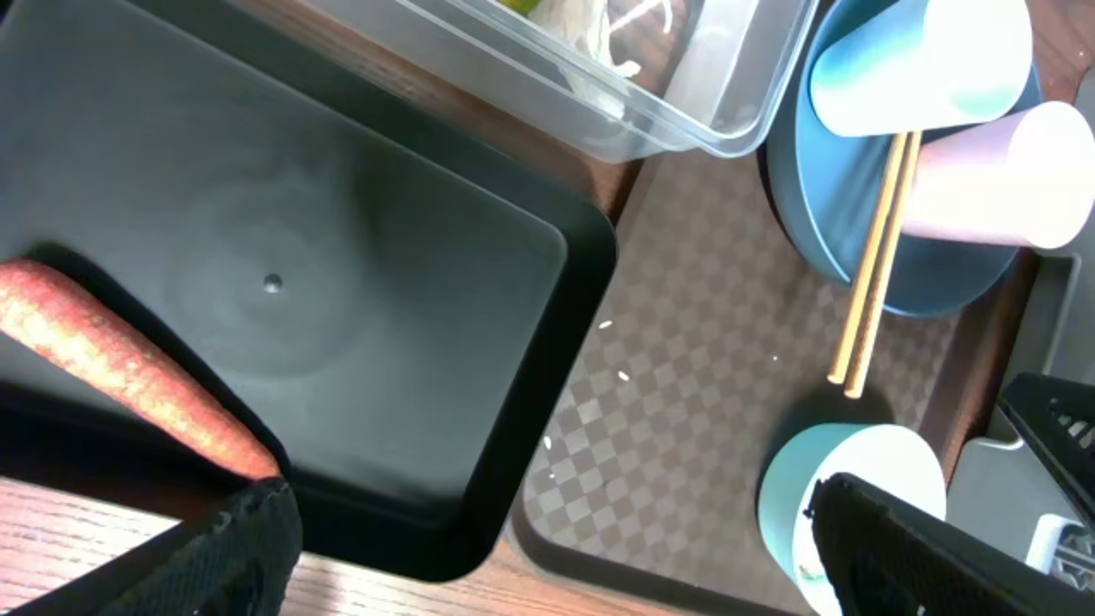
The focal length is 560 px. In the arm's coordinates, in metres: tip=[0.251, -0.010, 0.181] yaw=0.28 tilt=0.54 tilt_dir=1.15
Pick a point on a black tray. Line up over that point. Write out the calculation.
Black tray: at (360, 271)
Going straight down, the gripper lands at: (410, 356)
Gap right in the picture ~ -0.023 m
Gap up in the picture ~ 0.042 m
Picture right, in the arm's axes = (cos(yaw), sin(yaw)) = (cos(0.28), sin(0.28)) = (0.961, 0.276)
Picture up, in the arm's axes = (-sin(yaw), cos(yaw)) = (-0.276, 0.961)
Move = gap right * picture right + gap up * picture up = -0.023 * (0.961, 0.276) + 0.042 * (-0.276, 0.961) = (-0.034, 0.034) m
Goal = tip + move = (0.251, -0.010) + (-0.034, 0.034) = (0.217, 0.024) m
Length of the move = sqrt((-0.034)**2 + 0.034**2) = 0.048 m
Lined up to begin with (within 0.02 m)? 0.048 >= 0.02, so no
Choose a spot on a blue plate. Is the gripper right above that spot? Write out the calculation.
Blue plate: at (823, 165)
Going straight down, the gripper lands at: (410, 356)
Gap right in the picture ~ 0.252 m
Gap up in the picture ~ 0.112 m
Picture right, in the arm's axes = (cos(yaw), sin(yaw)) = (cos(0.28), sin(0.28)) = (0.961, 0.276)
Picture up, in the arm's axes = (-sin(yaw), cos(yaw)) = (-0.276, 0.961)
Move = gap right * picture right + gap up * picture up = 0.252 * (0.961, 0.276) + 0.112 * (-0.276, 0.961) = (0.211, 0.177) m
Goal = tip + move = (0.251, -0.010) + (0.211, 0.177) = (0.462, 0.167) m
Length of the move = sqrt(0.211**2 + 0.177**2) = 0.275 m
Lined up (within 0.02 m)? 0.275 >= 0.02, so no
